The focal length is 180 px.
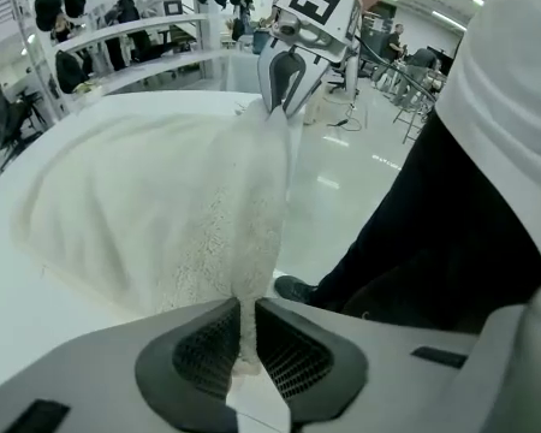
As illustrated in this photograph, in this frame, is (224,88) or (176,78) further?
(176,78)

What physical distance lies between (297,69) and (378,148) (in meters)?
1.924

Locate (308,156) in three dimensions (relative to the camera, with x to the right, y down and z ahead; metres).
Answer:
(0.326, -0.499, 1.492)

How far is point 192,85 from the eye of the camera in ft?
6.199

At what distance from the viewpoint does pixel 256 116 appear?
9.38 inches

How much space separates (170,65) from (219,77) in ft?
3.895

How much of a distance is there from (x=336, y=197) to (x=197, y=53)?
81.66 inches

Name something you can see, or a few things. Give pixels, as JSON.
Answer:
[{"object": "fluffy cloth", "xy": [219, 217]}]

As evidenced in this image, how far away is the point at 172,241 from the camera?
14.4 cm

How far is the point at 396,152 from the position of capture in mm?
1759

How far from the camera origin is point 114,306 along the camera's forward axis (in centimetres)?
10.6

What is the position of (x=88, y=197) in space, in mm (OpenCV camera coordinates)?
(-224, -22, 159)

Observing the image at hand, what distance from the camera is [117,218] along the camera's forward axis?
0.485ft

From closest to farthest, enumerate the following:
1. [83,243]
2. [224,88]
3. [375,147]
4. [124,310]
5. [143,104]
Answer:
[124,310], [83,243], [143,104], [224,88], [375,147]

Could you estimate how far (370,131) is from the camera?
6.377ft

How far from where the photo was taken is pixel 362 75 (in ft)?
9.134

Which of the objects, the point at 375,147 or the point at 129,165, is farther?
the point at 375,147

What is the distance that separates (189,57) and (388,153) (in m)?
2.246
